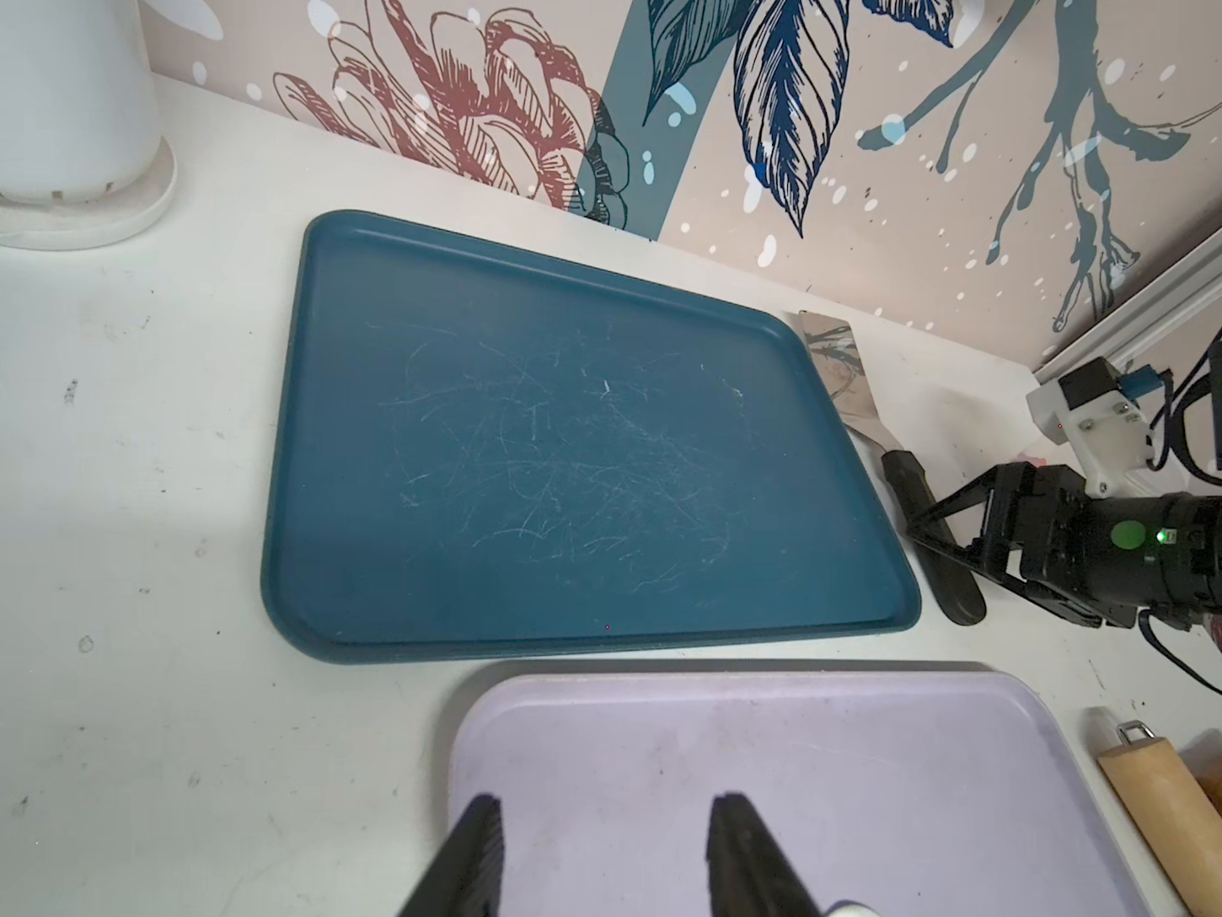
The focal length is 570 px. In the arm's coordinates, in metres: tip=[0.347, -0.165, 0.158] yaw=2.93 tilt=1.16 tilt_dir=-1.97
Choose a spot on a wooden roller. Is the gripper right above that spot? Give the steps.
Wooden roller: at (1209, 869)
Where the gripper would land: (444, 892)
Offset right in the image ≈ 0.427 m
Offset up in the image ≈ 0.021 m
Image right, in the arm's axes = (cos(yaw), sin(yaw)) = (cos(2.93), sin(2.93)) = (-0.978, 0.210)
Image up, in the arm's axes = (-sin(yaw), cos(yaw)) = (-0.210, -0.978)
Move = offset right × image right + offset up × image up = 0.427 × (-0.978, 0.210) + 0.021 × (-0.210, -0.978) = (-0.422, 0.069) m
Goal = tip + move = (0.347, -0.165) + (-0.422, 0.069) = (-0.075, -0.096) m
Length of the move = √((-0.422)² + 0.069²) = 0.428 m
Lined up (within 0.02 m)? 0.428 ≥ 0.02, so no
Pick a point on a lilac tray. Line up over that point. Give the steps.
Lilac tray: at (912, 781)
Where the gripper would land: (444, 892)
Offset right in the image ≈ 0.239 m
Offset up in the image ≈ 0.053 m
Image right, in the arm's axes = (cos(yaw), sin(yaw)) = (cos(2.93), sin(2.93)) = (-0.978, 0.210)
Image up, in the arm's axes = (-sin(yaw), cos(yaw)) = (-0.210, -0.978)
Move = offset right × image right + offset up × image up = 0.239 × (-0.978, 0.210) + 0.053 × (-0.210, -0.978) = (-0.245, -0.002) m
Goal = tip + move = (0.347, -0.165) + (-0.245, -0.002) = (0.102, -0.167) m
Length of the move = √((-0.245)² + (-0.002)²) = 0.245 m
Lined up already (within 0.02 m)? 0.245 ≥ 0.02, so no
